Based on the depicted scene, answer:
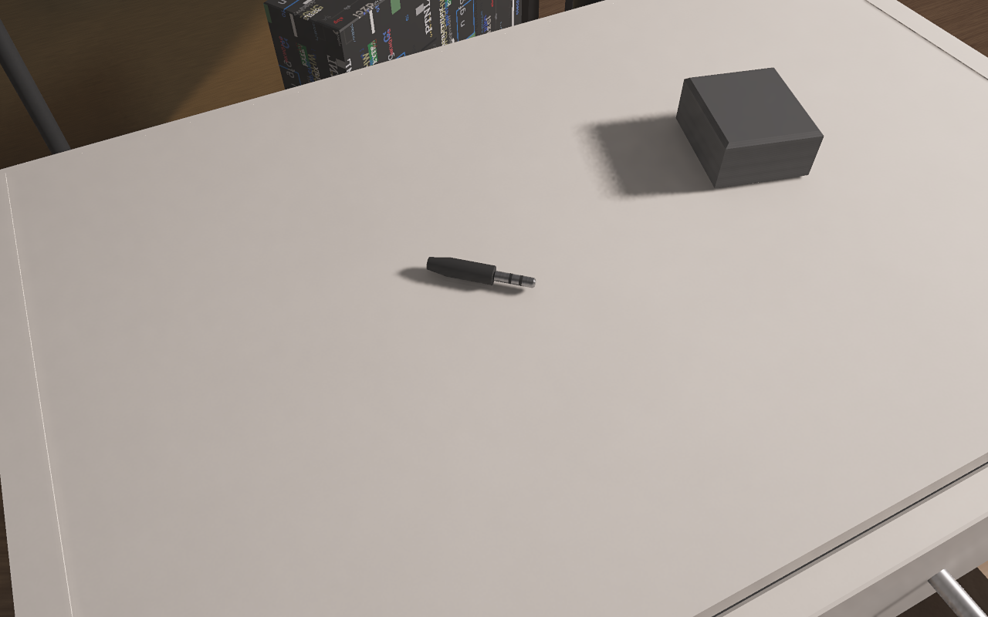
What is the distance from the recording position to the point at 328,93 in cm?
32.6

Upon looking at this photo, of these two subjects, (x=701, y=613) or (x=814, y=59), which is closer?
(x=701, y=613)

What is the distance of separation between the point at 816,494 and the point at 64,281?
0.800ft

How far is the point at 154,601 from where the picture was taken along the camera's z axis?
0.633 feet

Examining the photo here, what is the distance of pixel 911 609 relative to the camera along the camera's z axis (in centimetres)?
47.5

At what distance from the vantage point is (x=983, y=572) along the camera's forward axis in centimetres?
41.0

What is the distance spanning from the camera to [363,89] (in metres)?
0.327

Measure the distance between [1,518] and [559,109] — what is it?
20.22 inches

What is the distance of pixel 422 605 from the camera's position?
192 millimetres

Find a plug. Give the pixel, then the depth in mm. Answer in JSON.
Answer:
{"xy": [475, 271], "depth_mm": 254}

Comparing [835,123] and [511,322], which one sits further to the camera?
[835,123]

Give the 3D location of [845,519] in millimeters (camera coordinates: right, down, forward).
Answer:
(93, 56, 205)

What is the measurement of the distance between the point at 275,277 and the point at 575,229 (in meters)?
0.105

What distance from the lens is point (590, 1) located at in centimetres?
69.5

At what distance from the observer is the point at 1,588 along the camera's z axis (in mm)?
532

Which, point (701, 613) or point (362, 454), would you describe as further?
point (362, 454)

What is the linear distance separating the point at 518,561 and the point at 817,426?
0.312 ft

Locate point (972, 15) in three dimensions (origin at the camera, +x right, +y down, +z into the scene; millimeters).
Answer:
(1560, -956, 2536)
